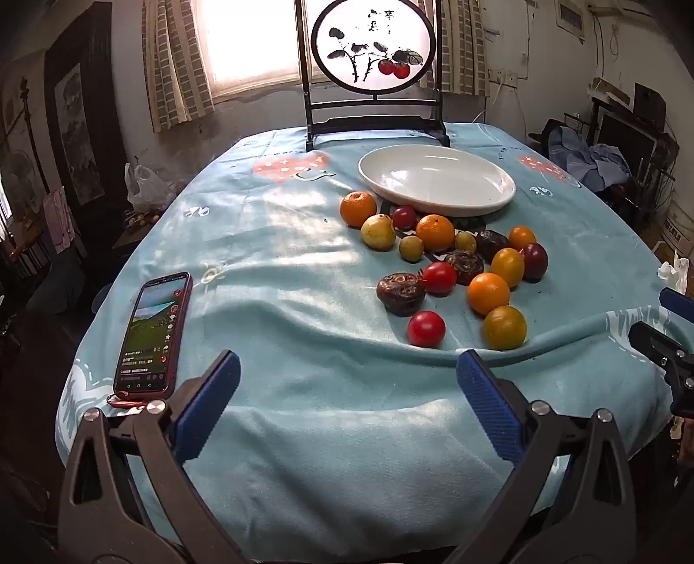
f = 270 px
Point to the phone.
column 152, row 334
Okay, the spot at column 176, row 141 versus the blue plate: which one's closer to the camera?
No blue plate in this image
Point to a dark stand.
column 374, row 70
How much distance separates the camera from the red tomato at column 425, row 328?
About 19 cm
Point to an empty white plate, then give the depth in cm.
column 433, row 173, 44 cm
